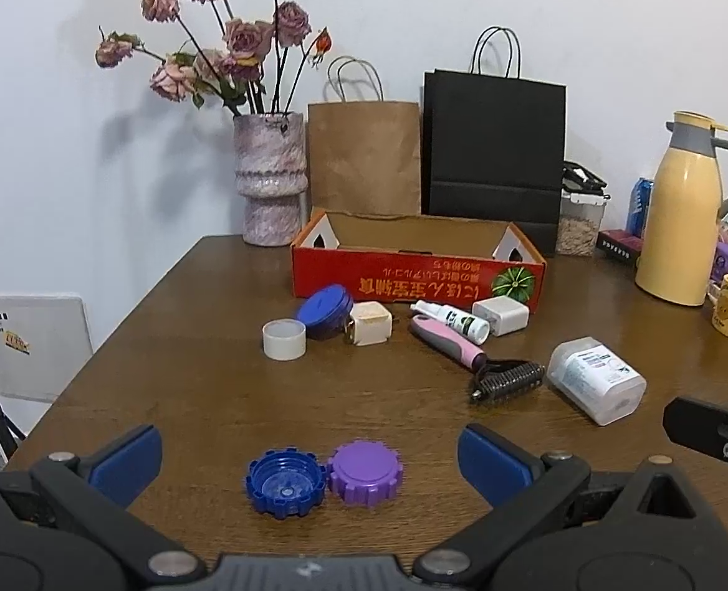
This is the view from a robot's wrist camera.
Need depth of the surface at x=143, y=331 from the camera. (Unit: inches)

19.6 inches

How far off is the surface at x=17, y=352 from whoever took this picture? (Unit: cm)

99.1 centimeters

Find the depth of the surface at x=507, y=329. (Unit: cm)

51.8 centimeters

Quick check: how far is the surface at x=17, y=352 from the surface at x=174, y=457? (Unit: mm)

1035 millimeters

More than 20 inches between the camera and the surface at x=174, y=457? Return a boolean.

false

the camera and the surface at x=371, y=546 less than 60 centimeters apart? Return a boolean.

true

